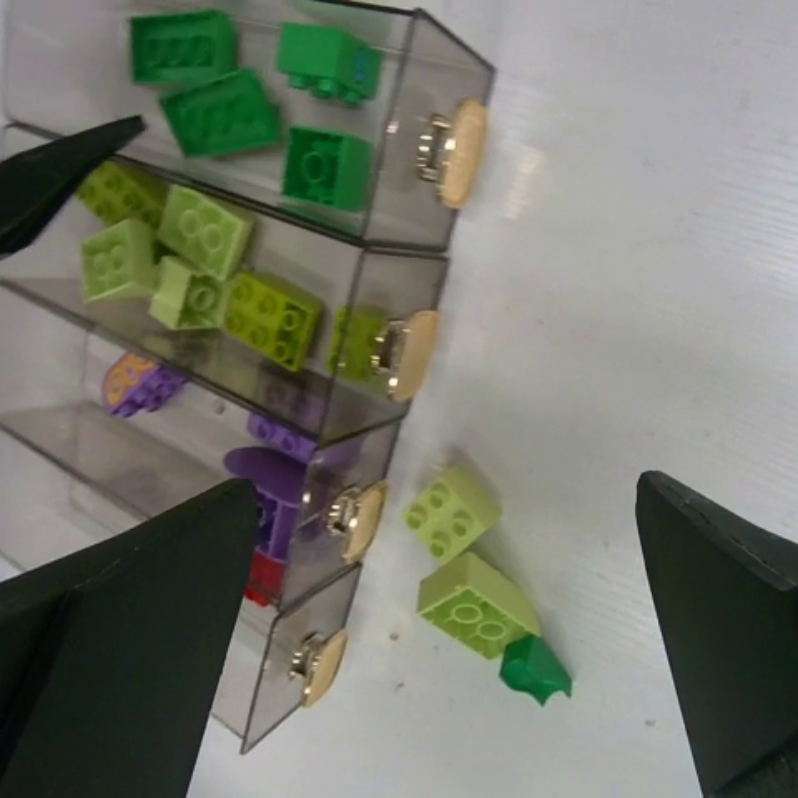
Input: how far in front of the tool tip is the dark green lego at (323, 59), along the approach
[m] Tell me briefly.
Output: Approx. 0.197 meters.
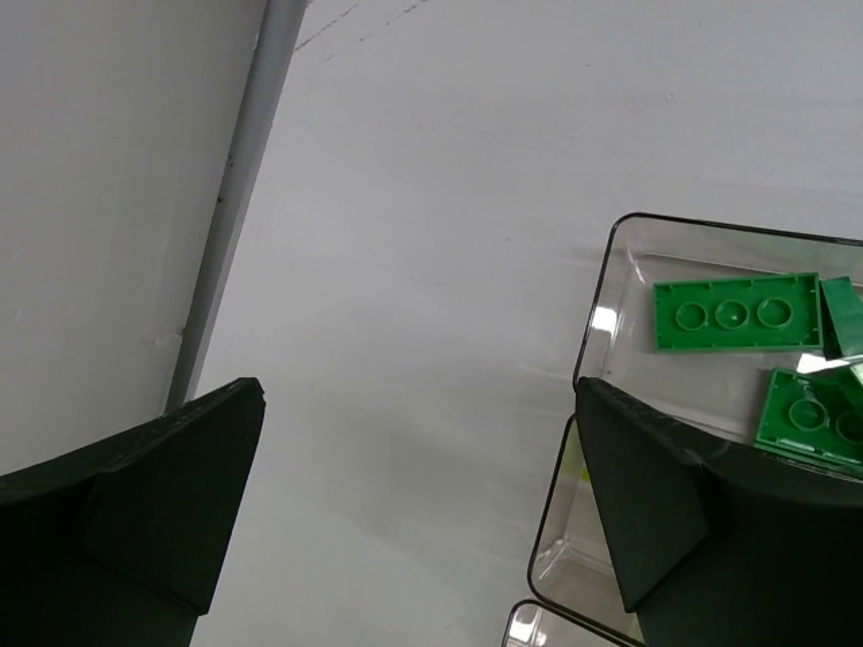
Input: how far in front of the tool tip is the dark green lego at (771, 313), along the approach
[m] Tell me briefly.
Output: Approx. 0.062 meters.
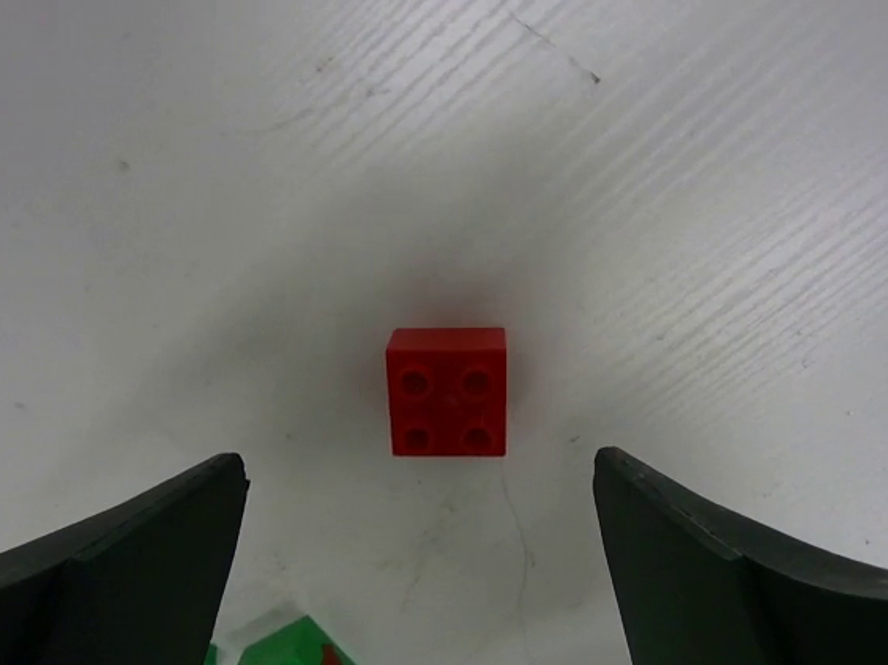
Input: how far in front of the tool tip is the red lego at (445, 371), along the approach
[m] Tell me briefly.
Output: Approx. 0.026 meters.
